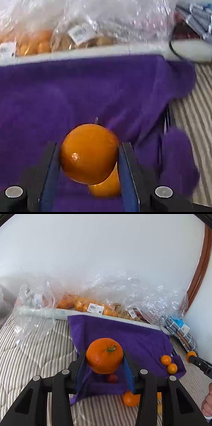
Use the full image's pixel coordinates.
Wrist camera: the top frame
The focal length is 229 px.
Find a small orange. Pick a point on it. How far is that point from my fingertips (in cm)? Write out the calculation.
Where the fingertips would meet: pixel (90, 153), depth ≈ 12.9 cm
Small orange: pixel (89, 153), depth ≈ 10.7 cm
Ahead = object depth - fingertip depth = 10.7 - 12.9 = -2.2 cm
Right of the fingertips ≈ -0.1 cm
Down from the fingertips ≈ -0.6 cm
Straight-line distance = √(ahead² + right² + down²) = √((-2.2)² + (-0.1)² + (-0.6)²) = 2.3 cm
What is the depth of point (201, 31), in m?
0.306
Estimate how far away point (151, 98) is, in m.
0.247
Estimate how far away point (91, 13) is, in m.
0.366
